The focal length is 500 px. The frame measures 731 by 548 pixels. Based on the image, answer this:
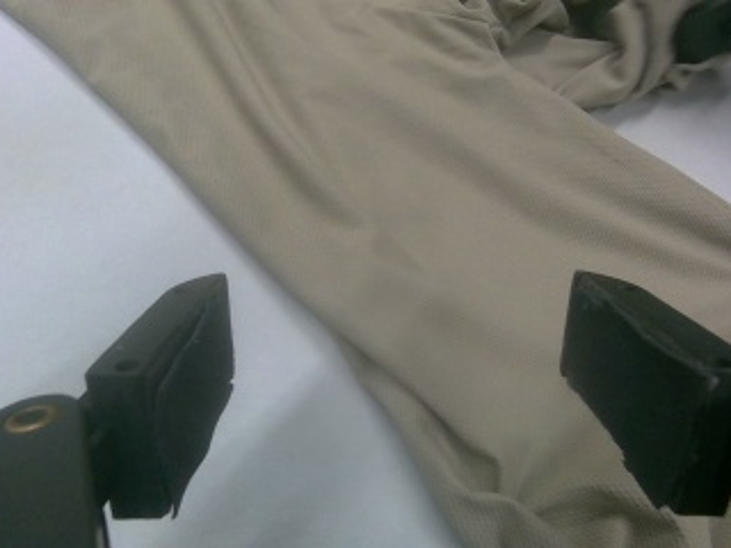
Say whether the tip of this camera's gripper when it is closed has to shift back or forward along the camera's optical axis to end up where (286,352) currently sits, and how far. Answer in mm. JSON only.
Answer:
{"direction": "forward", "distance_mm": 33}

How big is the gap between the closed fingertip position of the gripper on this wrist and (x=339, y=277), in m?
0.051

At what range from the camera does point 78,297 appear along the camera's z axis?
0.484 ft

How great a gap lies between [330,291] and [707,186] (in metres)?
0.168

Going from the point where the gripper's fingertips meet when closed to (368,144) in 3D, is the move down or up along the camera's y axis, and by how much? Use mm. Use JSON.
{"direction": "up", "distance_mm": 59}

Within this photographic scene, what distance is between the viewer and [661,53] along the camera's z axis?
0.237m

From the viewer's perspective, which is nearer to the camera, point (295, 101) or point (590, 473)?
point (590, 473)

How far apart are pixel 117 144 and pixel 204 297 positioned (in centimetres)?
12.8

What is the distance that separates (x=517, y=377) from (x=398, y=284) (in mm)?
46

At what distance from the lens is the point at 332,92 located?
211 mm

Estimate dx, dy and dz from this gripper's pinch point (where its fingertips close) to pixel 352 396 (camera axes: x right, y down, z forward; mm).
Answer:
(-10, 28, 29)

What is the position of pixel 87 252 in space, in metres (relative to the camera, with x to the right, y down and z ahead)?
(-0.089, -0.007, 0.156)

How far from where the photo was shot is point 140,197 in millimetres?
171

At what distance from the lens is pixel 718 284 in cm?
17.3

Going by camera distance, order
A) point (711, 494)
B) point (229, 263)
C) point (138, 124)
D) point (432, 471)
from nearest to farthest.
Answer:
1. point (711, 494)
2. point (432, 471)
3. point (229, 263)
4. point (138, 124)

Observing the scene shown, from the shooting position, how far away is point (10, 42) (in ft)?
0.675

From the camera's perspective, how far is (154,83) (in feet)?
0.657

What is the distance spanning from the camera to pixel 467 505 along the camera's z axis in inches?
4.97

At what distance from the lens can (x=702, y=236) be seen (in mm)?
182

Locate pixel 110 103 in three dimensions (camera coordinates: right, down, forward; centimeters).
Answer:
(-10.1, -6.8, 19.3)

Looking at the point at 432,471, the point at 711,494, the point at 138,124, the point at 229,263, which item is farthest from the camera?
the point at 138,124

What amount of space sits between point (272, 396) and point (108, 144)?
0.117 metres

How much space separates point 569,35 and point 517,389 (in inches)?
7.71

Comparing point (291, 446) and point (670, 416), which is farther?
point (291, 446)

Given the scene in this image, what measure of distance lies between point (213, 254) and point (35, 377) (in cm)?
6.1

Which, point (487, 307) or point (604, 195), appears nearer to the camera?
point (487, 307)

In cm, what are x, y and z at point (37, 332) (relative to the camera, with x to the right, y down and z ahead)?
(-9.5, 1.7, 14.0)
